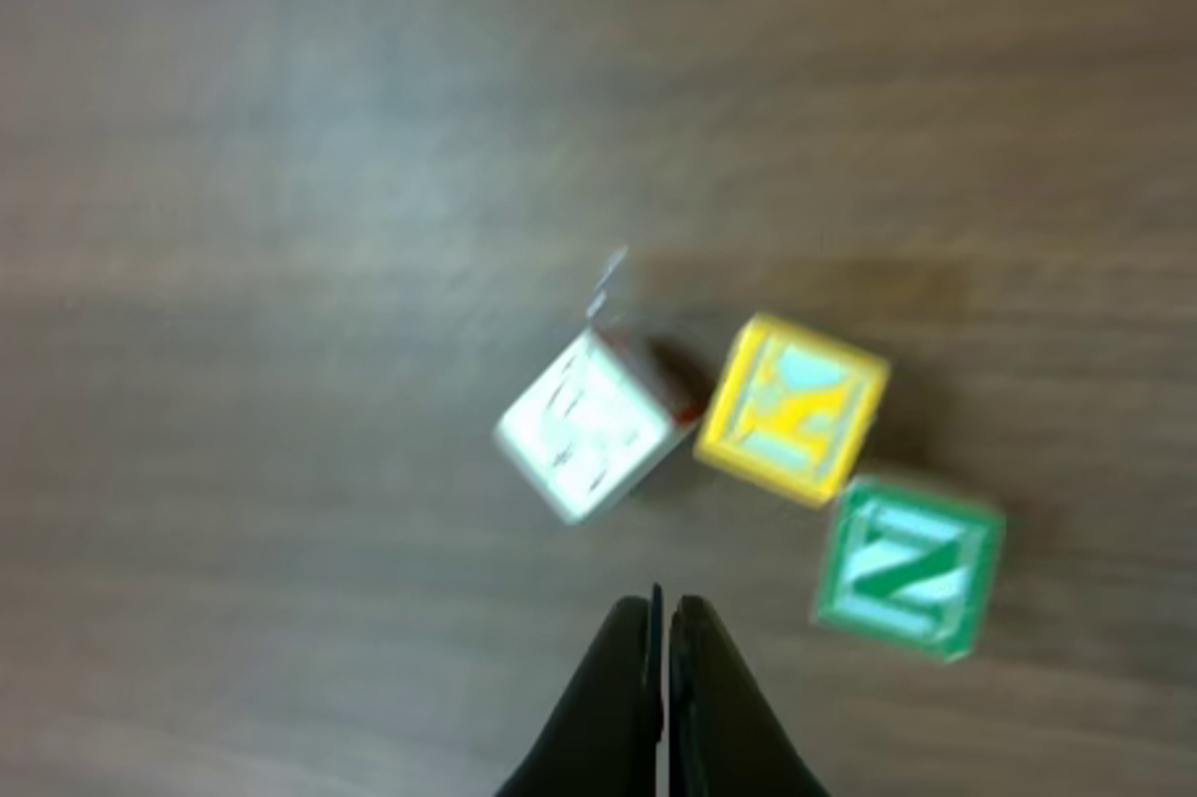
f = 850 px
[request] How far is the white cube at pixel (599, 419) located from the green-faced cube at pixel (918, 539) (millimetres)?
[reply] About 69 millimetres apart.
